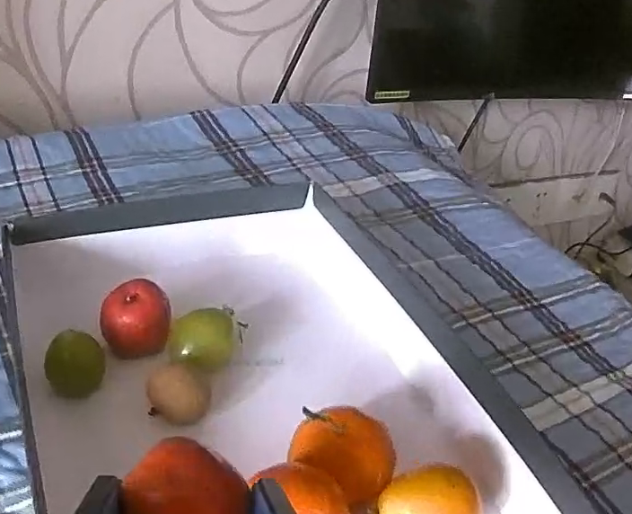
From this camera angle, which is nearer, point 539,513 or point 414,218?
point 539,513

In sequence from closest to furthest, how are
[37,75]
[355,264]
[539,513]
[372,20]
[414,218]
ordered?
[539,513] → [355,264] → [414,218] → [37,75] → [372,20]

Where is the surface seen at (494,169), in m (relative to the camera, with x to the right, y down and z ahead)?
(0.258, -0.128, 0.940)

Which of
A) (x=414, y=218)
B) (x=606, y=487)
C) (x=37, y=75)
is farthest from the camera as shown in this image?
(x=37, y=75)

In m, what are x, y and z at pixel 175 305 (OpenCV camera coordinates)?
(-0.070, 0.024, 0.331)

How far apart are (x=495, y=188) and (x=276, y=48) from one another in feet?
1.397

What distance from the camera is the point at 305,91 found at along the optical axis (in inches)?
28.37

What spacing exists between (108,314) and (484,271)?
23.1 centimetres

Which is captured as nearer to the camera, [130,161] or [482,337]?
[482,337]

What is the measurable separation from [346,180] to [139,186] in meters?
0.144

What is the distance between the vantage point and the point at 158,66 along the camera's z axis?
2.056ft

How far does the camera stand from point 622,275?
46.04 inches

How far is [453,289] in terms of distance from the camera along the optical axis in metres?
0.386

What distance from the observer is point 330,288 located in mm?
358

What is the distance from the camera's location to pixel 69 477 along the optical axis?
0.233 metres

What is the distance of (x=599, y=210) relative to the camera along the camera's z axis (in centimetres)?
113.2

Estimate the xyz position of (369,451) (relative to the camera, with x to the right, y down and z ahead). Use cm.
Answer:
(2.0, 6.8, 23.2)

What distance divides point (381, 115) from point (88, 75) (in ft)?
0.897

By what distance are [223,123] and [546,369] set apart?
0.308 metres

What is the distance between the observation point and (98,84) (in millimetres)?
605

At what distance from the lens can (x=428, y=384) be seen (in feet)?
0.967

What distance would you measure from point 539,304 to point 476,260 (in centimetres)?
5.0
